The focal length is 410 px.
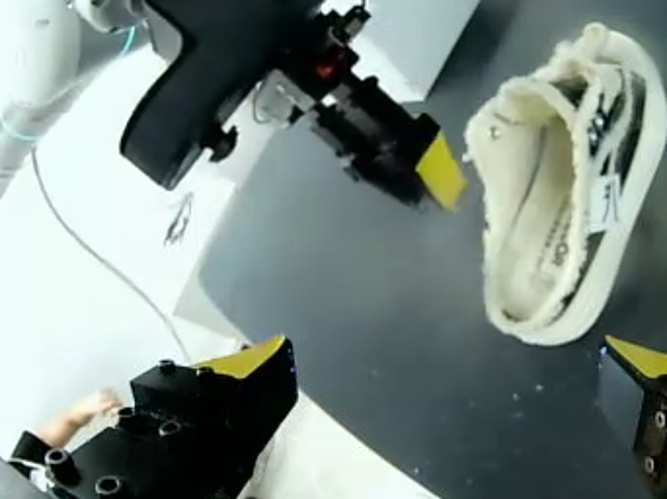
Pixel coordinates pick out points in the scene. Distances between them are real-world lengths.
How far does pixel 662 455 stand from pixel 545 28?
465mm

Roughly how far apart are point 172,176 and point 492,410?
24.8 cm

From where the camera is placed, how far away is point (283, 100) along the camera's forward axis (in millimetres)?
187

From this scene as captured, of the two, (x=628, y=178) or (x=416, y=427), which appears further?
(x=416, y=427)

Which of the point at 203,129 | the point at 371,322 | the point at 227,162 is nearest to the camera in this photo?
the point at 203,129

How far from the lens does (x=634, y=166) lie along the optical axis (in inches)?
8.51

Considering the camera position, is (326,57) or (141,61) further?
(141,61)

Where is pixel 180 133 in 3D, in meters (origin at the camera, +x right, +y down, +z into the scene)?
(-0.064, -0.044, 0.155)

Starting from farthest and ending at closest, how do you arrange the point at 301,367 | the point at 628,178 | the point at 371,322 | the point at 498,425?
1. the point at 301,367
2. the point at 371,322
3. the point at 498,425
4. the point at 628,178

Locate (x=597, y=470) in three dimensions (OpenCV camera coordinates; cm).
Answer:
(14.9, 14.5, 18.9)

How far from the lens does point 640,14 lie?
27.9cm

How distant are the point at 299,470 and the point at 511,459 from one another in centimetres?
139.1

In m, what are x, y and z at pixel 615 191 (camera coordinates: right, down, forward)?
(0.173, -0.033, 0.210)

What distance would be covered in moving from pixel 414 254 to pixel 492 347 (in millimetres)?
126

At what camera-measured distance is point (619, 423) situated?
0.082 metres

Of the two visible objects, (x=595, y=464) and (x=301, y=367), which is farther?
(x=301, y=367)

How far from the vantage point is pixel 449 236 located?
35.7cm

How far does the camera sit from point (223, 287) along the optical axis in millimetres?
658

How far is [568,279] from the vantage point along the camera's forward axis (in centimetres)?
20.9

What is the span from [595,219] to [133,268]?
159.9 cm

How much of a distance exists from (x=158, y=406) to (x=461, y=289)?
0.934ft

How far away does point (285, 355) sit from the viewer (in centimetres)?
11.3

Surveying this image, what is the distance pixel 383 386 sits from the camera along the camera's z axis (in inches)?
13.53
